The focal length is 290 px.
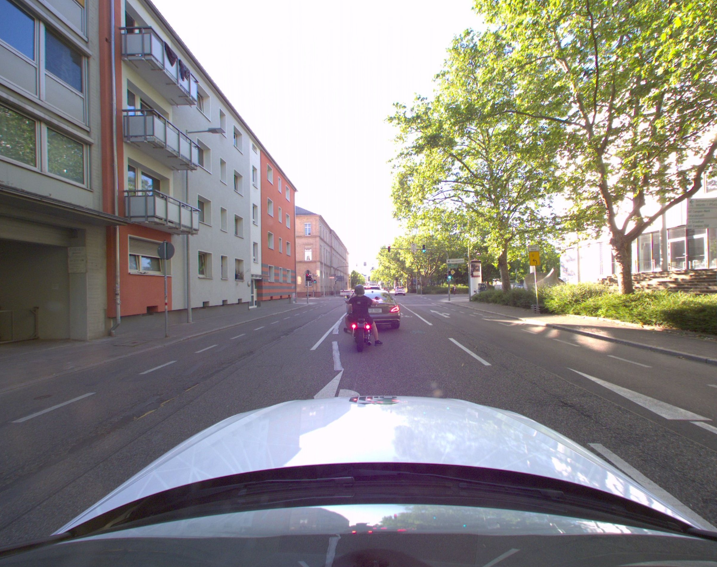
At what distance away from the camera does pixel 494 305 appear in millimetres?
19885

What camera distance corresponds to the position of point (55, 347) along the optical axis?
27.0 ft

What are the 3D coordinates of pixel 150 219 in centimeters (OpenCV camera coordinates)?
(-709, -215, 1024)

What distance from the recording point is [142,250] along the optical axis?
1152 centimetres

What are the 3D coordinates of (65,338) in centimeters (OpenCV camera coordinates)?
(-911, 168, 942)

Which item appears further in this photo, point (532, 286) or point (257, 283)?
point (257, 283)

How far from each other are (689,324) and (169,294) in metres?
17.7

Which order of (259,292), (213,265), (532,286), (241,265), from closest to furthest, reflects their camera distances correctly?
1. (213,265)
2. (532,286)
3. (241,265)
4. (259,292)

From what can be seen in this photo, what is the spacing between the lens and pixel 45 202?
23.7 ft

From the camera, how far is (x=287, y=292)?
2896cm

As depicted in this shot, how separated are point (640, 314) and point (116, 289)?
17.2 metres

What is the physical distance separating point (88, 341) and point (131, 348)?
1.91 meters

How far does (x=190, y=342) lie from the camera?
369 inches

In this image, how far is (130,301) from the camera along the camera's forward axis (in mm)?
10517

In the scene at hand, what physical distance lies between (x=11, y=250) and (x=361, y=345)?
11462mm

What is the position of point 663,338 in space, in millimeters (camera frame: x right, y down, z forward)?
(8130, 1444, 7441)

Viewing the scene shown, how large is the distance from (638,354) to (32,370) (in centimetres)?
1299

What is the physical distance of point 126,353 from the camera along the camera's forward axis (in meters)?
7.92

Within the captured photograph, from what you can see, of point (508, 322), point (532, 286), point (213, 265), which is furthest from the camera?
point (532, 286)

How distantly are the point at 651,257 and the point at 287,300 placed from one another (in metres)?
31.3

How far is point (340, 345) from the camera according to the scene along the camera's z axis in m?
7.65

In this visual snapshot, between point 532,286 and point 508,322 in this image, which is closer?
point 508,322

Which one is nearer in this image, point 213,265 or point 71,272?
point 71,272
